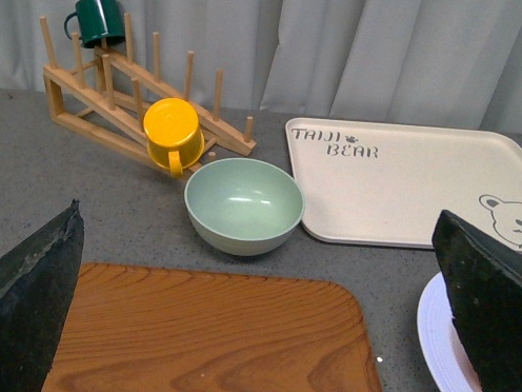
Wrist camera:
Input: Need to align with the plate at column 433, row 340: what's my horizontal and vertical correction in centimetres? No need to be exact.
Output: Right by 18 cm; down by 27 cm
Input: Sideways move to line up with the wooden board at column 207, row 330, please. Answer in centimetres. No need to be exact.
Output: Left by 2 cm
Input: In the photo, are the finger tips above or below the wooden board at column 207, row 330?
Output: Above
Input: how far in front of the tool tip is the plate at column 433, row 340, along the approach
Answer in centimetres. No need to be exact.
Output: 15 cm
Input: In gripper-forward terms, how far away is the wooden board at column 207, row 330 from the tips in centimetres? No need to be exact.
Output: 17 cm
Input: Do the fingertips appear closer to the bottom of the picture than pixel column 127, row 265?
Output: No
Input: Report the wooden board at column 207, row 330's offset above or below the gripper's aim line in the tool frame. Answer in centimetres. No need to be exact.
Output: Down by 27 cm
